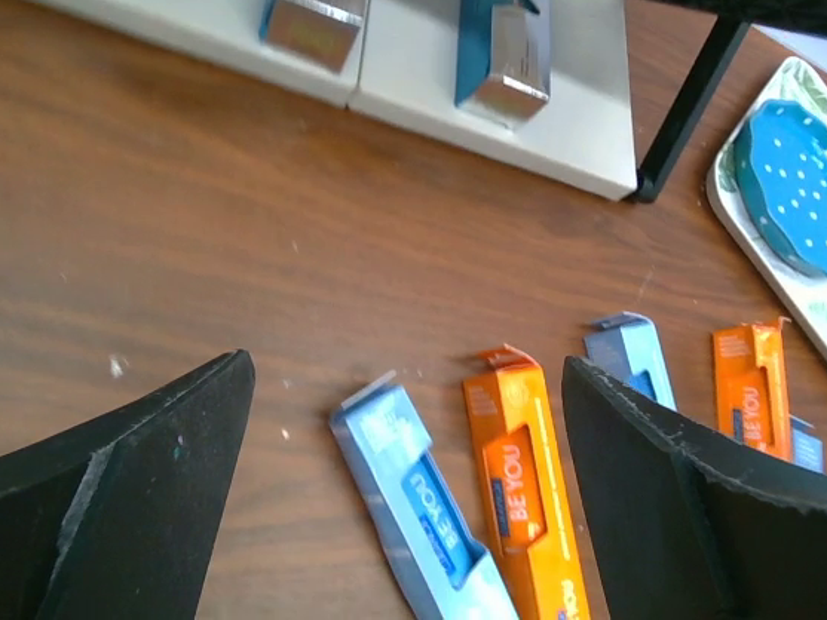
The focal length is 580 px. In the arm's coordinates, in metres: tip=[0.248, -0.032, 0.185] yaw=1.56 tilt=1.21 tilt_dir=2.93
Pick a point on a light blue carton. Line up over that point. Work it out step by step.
Light blue carton: pixel (420, 510)
Going straight down, the gripper lands at: (256, 412)
Offset right in the image ≈ 0.083 m
Offset up in the image ≈ -0.048 m
Image right, in the arm's axes = (cos(yaw), sin(yaw)) = (cos(1.56), sin(1.56)) = (0.011, 1.000)
Image up, in the arm's axes = (-sin(yaw), cos(yaw)) = (-1.000, 0.011)
Move = offset right · image right + offset up · image up = 0.083 · (0.011, 1.000) + (-0.048) · (-1.000, 0.011) = (0.049, 0.082) m
Goal = tip + move = (0.248, -0.032) + (0.049, 0.082) = (0.297, 0.050) m
Length of the move = √(0.049² + 0.082²) = 0.096 m
Lined up before the move (within 0.02 m)? 0.096 ≥ 0.02, so no
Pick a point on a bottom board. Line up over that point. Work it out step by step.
Bottom board: pixel (413, 42)
Going straight down, the gripper lands at: (256, 412)
Offset right in the image ≈ 0.072 m
Offset up in the image ≈ 0.237 m
Image right, in the arm's axes = (cos(yaw), sin(yaw)) = (cos(1.56), sin(1.56)) = (0.011, 1.000)
Image up, in the arm's axes = (-sin(yaw), cos(yaw)) = (-1.000, 0.011)
Move = offset right · image right + offset up · image up = 0.072 · (0.011, 1.000) + 0.237 · (-1.000, 0.011) = (-0.236, 0.075) m
Goal = tip + move = (0.248, -0.032) + (-0.236, 0.075) = (0.012, 0.043) m
Length of the move = √((-0.236)² + 0.075²) = 0.248 m
Lined up before the move (within 0.02 m)? 0.248 ≥ 0.02, so no
